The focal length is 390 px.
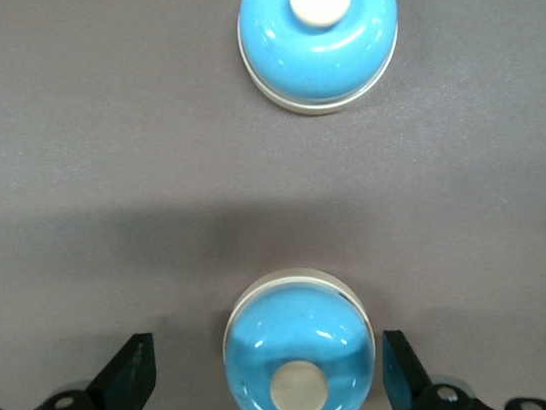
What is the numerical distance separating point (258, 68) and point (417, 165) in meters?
0.077

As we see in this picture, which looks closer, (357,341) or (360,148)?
(357,341)

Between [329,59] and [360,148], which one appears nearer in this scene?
[329,59]

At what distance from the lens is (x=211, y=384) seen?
0.586ft

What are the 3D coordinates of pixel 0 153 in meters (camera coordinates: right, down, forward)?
(-0.122, -0.023, 0.178)

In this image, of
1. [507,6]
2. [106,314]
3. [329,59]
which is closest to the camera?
[329,59]

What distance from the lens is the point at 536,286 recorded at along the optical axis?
6.33 inches

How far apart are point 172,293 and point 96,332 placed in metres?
0.040

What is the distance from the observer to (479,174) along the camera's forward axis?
15.9 cm

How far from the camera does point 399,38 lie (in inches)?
6.25

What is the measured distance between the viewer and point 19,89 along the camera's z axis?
0.574 feet

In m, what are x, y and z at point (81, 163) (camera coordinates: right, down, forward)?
(-0.084, -0.018, 0.175)

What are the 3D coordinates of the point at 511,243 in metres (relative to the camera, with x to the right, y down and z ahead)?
(0.102, 0.016, 0.160)

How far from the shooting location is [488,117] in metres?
0.157

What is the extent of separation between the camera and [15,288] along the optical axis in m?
0.183

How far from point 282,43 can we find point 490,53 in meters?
0.091

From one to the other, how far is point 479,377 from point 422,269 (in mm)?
55

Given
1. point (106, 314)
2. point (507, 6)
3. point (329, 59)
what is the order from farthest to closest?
point (106, 314), point (507, 6), point (329, 59)

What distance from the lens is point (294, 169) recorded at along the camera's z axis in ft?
0.548

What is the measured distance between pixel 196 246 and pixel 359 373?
85 mm

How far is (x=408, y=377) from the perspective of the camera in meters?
0.116

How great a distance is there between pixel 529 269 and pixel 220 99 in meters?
0.152

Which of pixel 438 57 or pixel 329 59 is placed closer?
pixel 329 59
